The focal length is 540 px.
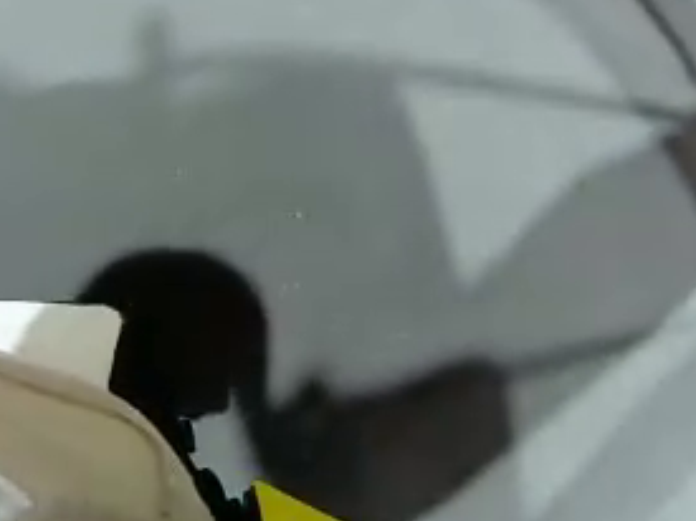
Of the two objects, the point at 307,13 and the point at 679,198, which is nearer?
the point at 307,13

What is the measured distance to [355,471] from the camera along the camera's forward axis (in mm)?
202

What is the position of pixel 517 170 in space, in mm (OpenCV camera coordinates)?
(78, -41, 234)

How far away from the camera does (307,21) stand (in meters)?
0.19

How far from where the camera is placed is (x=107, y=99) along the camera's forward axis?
16.3cm

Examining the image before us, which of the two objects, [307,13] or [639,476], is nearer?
[307,13]

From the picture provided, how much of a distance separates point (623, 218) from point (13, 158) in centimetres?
28.9

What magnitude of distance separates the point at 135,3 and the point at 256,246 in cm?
10.0

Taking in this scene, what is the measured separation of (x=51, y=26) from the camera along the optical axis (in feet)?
0.51

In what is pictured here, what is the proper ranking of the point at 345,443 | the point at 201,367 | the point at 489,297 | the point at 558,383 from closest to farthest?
1. the point at 201,367
2. the point at 345,443
3. the point at 489,297
4. the point at 558,383

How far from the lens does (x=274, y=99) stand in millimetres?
188

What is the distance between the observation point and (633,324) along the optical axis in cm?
27.4

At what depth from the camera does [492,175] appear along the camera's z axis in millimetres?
228

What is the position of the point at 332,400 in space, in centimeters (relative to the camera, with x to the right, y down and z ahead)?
(-0.5, 5.3, 19.7)

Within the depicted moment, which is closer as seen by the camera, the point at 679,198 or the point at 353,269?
the point at 353,269

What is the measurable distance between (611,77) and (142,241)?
0.26 metres

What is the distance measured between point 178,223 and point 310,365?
70 mm

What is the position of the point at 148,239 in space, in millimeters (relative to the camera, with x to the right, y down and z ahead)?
(-66, -8, 169)

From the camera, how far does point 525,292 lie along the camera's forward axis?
0.24 m

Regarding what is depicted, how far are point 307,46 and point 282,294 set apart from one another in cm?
9.4

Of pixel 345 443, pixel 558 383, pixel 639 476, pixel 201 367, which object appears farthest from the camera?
pixel 639 476

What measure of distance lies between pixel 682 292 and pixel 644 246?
0.06 m

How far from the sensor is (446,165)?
218 mm
